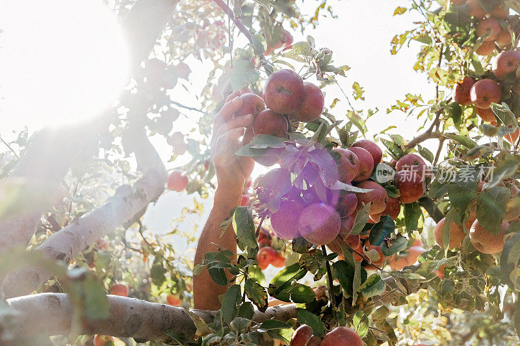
### distance from camera to the ripe red apple at pixel [284, 91]?
107.6 cm

### Quick one: depth of the surface at [313, 212]?
100.2 cm

### Let me know the depth of the surface at [275, 92].
107.5 cm

### How far from the camera would you say the surface at [459, 179] is?
103.1 cm

### distance camera the surface at [246, 112]
114.8 cm

### How far is it from the surface at [459, 179] over to the ripe red apple at pixel [284, 91]?
31.7 cm

### Give the 3D distance separating the surface at [246, 112] and the surface at [313, 212].
24.8 cm

